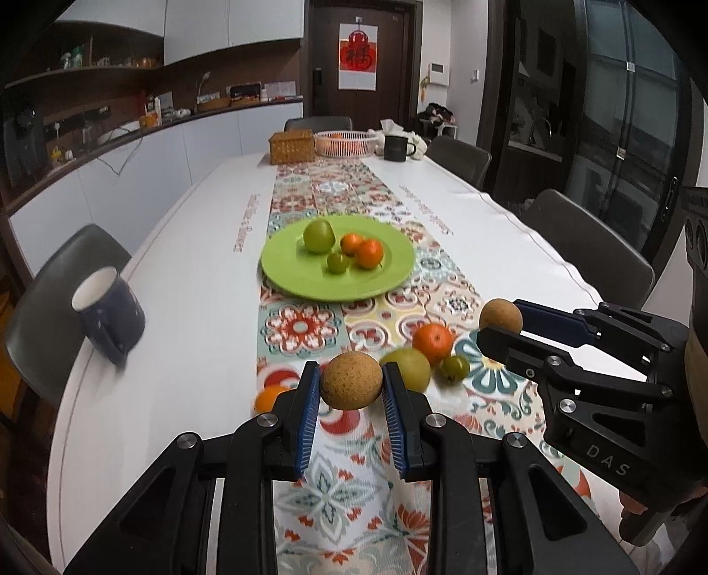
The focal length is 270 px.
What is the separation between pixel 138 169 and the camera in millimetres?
935

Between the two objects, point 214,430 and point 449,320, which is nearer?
point 214,430

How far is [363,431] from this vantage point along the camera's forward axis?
0.212m

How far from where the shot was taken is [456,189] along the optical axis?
2.266 feet

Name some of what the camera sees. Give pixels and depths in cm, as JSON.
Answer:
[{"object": "green plate", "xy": [283, 272], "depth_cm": 34.9}, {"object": "brown fruit", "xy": [351, 386], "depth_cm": 10.6}, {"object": "runner", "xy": [305, 327], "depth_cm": 30.0}]

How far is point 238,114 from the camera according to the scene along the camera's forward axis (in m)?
1.452

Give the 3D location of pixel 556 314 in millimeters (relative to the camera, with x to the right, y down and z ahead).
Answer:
(118, 8, 124)

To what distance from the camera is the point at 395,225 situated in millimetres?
491

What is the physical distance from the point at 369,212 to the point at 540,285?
0.351 metres

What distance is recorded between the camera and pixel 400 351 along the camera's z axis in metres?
0.221

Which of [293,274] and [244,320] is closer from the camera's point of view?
[244,320]

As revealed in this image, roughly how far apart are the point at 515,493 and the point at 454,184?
84.1cm

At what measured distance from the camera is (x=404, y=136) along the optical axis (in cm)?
85.7

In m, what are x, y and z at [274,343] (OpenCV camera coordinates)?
(-0.082, 0.046, 0.281)

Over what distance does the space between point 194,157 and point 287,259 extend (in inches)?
73.65

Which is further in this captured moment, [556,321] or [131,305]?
[131,305]

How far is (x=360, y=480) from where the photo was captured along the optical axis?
181 mm

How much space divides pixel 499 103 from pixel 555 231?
1.651 m
